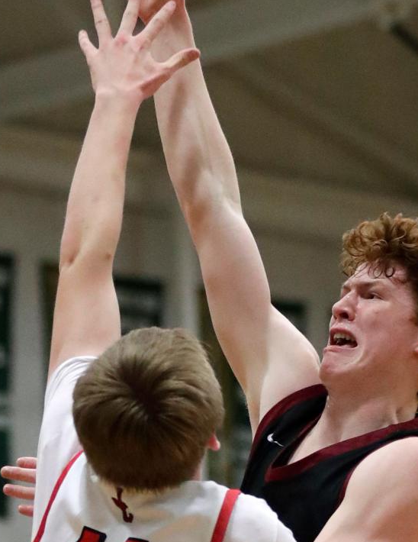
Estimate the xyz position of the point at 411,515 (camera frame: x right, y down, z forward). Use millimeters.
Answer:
(353, 427, 3257)

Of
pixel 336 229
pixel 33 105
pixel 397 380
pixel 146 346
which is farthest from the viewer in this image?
pixel 336 229

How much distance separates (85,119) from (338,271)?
258cm

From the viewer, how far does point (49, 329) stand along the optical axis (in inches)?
507

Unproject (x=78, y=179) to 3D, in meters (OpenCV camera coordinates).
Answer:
(-0.23, -0.16, 3.25)

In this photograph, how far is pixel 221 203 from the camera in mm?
3961

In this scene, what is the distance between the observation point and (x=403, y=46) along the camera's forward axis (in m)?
15.5

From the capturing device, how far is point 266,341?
390cm

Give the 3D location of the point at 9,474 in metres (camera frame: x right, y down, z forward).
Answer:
(-0.37, 0.38, 3.49)

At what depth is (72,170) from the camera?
1336cm

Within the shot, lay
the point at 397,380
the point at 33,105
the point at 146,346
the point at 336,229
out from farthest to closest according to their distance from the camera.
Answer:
the point at 336,229 → the point at 33,105 → the point at 397,380 → the point at 146,346

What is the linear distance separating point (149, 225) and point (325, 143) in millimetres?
2037

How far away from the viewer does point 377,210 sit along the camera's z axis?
15.0m

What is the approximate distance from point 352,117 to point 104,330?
12123 mm

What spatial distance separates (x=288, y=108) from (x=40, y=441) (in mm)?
11688

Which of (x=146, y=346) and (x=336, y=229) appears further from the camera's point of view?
(x=336, y=229)

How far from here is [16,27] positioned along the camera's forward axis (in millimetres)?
12980

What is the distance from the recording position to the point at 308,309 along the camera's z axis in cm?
1444

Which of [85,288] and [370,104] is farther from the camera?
[370,104]

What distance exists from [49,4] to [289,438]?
970cm

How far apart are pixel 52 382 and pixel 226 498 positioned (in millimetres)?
403

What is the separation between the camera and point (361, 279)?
365 centimetres

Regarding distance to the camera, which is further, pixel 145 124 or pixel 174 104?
pixel 145 124
